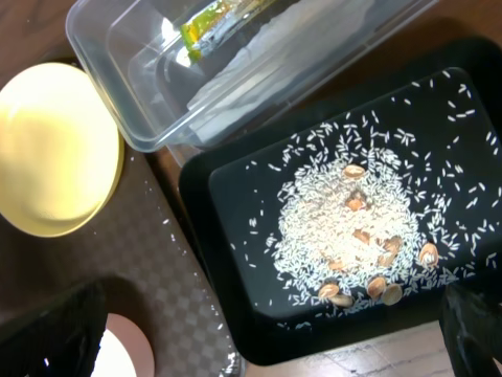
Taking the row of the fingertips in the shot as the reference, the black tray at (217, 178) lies above it.
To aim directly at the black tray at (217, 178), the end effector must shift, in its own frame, down.
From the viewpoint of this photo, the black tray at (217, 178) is 12.9 in away.
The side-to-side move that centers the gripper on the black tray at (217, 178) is 2.0 in to the left.
